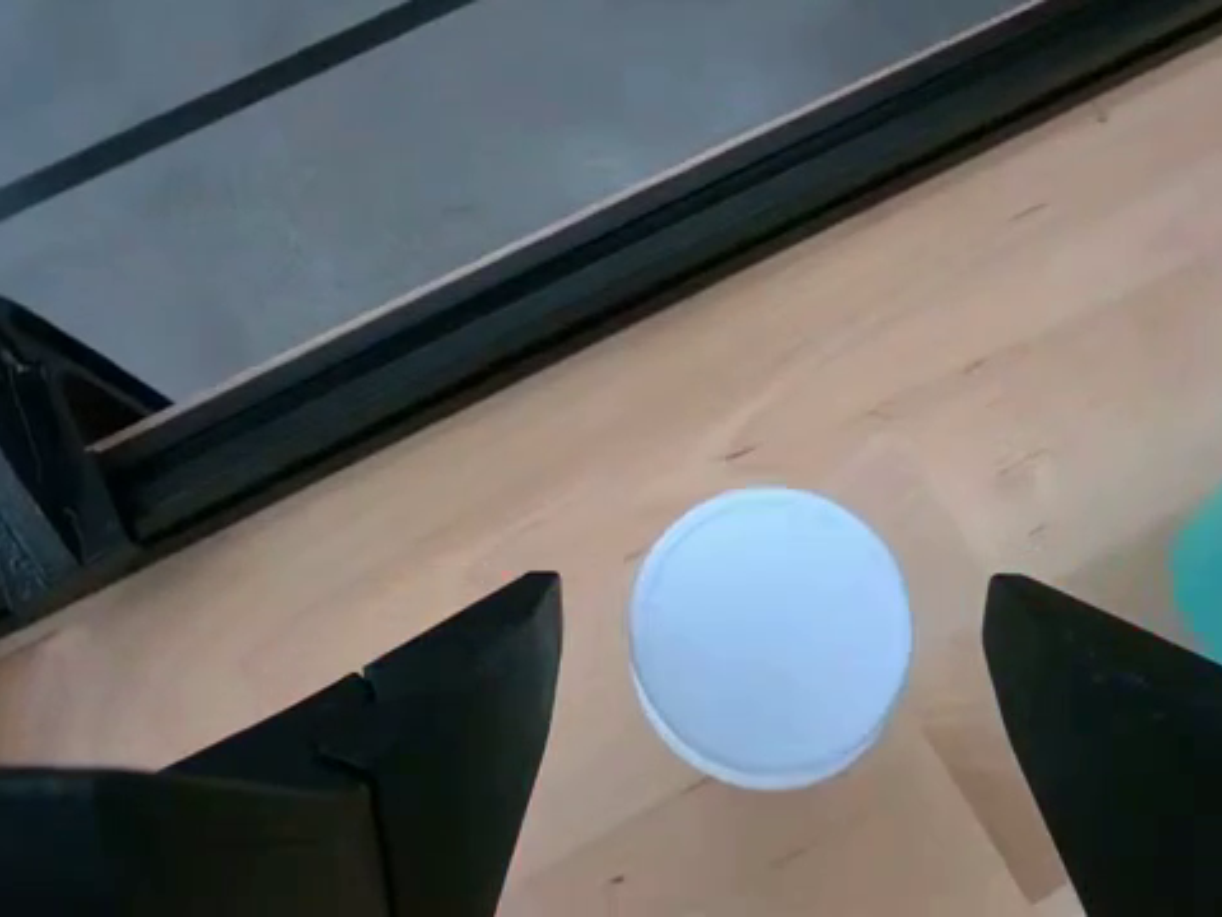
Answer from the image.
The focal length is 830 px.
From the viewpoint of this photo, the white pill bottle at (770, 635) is 10.8 centimeters away.
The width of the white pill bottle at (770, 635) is 3.7 centimeters.
